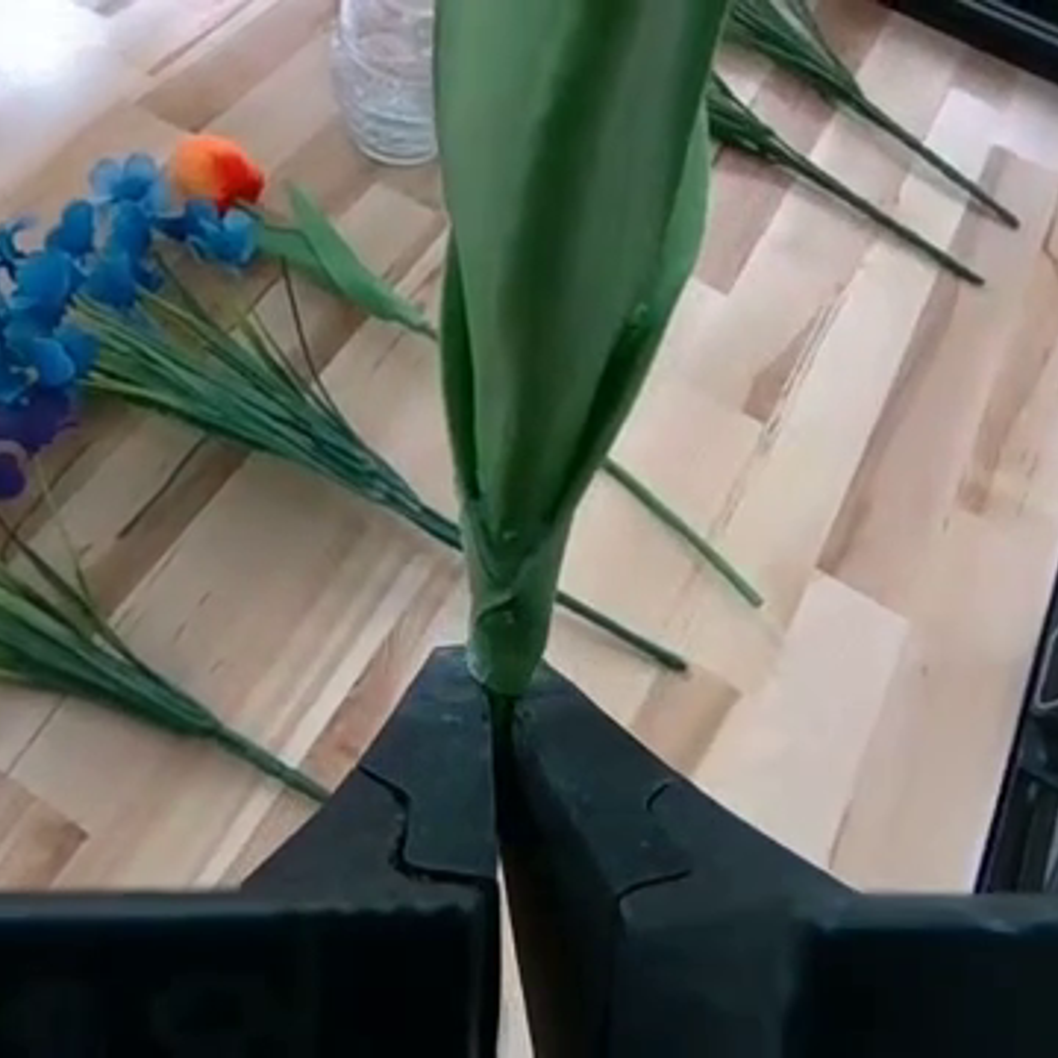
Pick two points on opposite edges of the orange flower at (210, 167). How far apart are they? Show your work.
Actual span ~ 4.3 cm
Endpoints: (175, 153), (262, 189)
Span in pixels = sqrt((262 - 175)**2 + (189 - 153)**2) = 94 px
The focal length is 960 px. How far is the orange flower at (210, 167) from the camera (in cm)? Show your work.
Depth = focal length * actual span / span in pixels = 960 * 4.3 / 94 = 43.9 cm
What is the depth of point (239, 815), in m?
0.320
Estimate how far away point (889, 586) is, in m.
0.396
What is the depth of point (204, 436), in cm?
38.5
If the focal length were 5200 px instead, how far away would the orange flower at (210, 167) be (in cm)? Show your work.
Depth = focal length * actual span / span in pixels = 5200 * 4.3 / 94 = 237.9 cm
